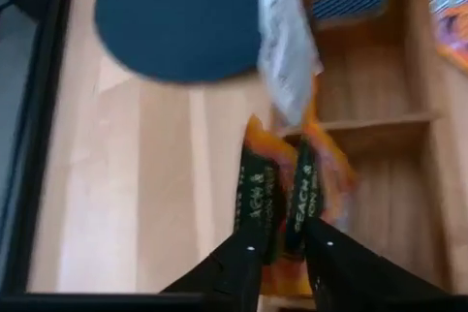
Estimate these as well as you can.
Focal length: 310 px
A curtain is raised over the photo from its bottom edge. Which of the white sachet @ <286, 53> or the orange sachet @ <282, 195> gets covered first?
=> The orange sachet
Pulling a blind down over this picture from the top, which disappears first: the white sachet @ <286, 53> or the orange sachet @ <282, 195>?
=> The white sachet
